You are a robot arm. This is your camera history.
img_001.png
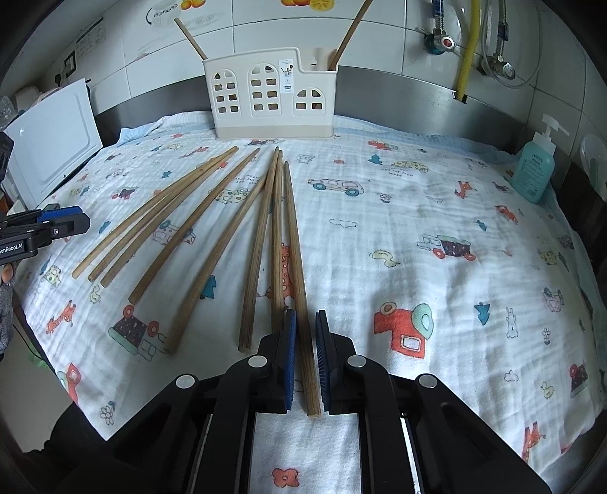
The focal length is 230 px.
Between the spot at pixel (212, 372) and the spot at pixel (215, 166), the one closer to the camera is the spot at pixel (212, 372).
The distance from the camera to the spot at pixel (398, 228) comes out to 18 centimeters.
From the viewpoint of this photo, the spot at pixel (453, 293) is 14 centimeters away.
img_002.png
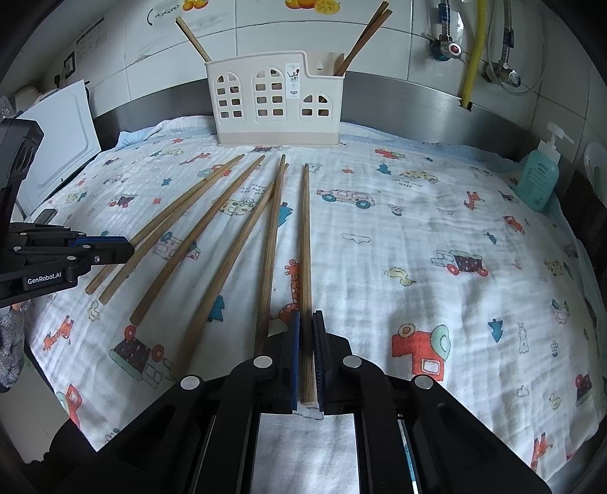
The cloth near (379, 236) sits 18 centimeters from the camera.
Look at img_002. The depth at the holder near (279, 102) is 26 centimeters.
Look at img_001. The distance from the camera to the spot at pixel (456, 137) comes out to 35 centimeters.
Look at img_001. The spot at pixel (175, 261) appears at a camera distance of 16 centimeters.
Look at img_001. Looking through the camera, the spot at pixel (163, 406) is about 5 centimeters away.
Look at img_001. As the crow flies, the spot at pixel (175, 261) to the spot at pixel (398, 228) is 18 centimeters.
